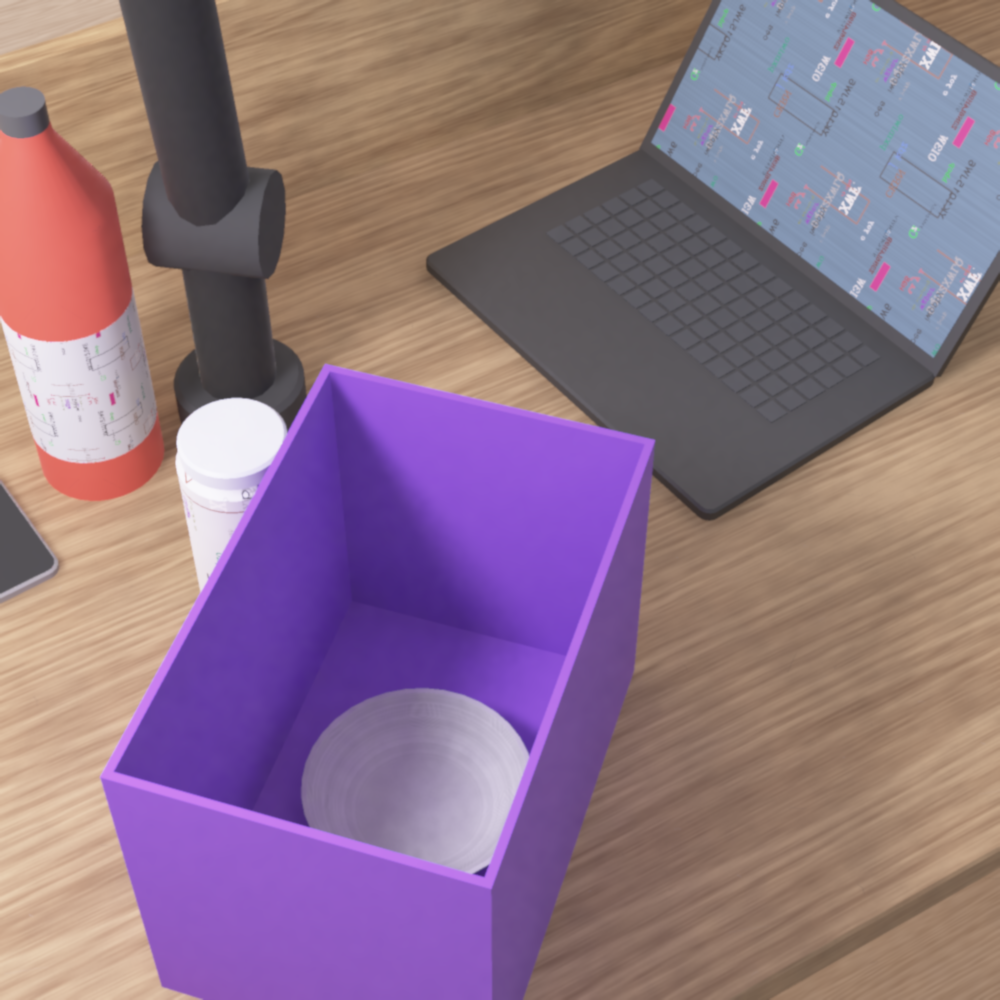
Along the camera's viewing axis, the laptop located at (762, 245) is 1.48m out.
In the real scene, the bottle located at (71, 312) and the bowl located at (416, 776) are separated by 0.37m, point to point.
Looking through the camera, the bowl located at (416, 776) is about 1.16m away.
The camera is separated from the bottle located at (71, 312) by 1.19m.
